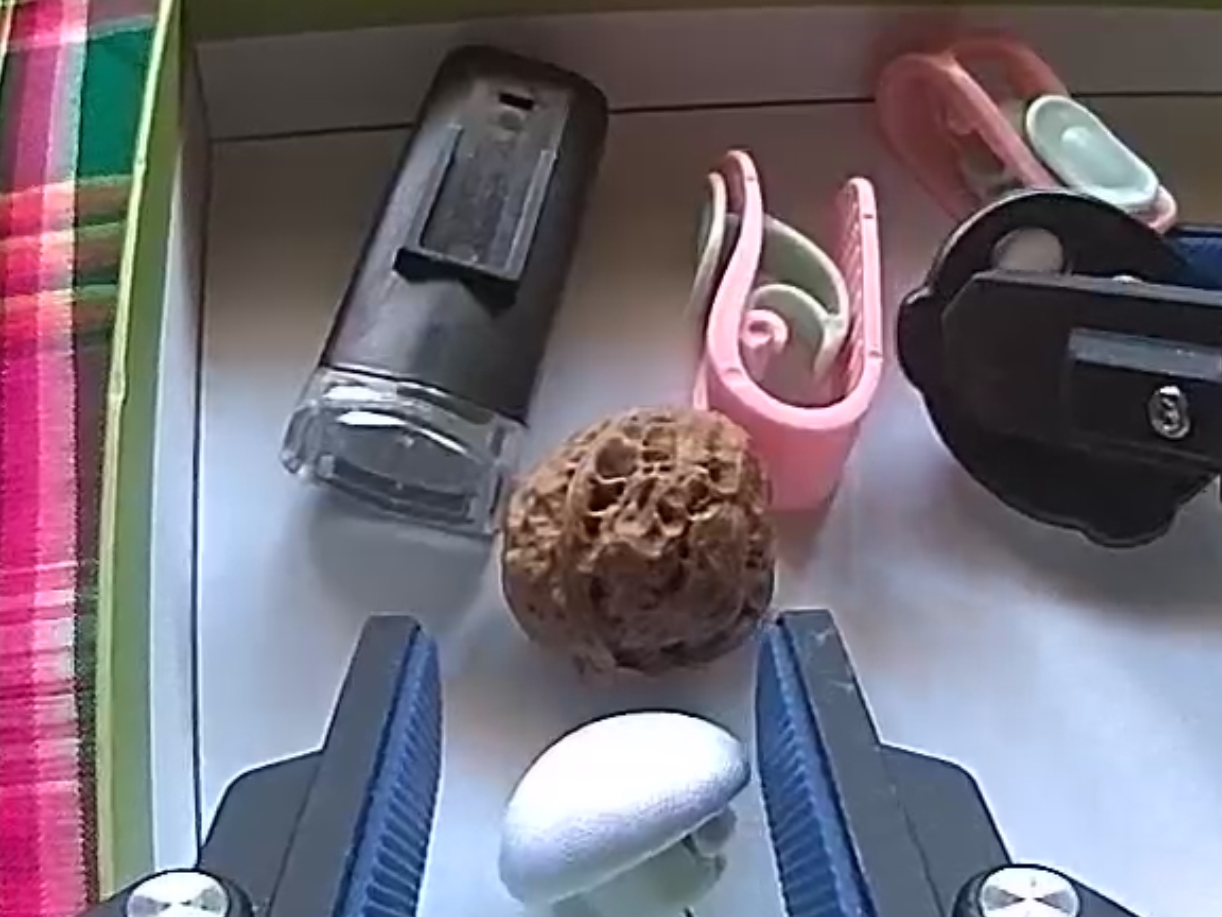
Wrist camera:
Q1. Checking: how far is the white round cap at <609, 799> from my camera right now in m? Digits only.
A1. 0.109

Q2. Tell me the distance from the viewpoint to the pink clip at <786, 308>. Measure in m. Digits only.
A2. 0.164

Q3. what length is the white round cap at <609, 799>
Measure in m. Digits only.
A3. 0.024

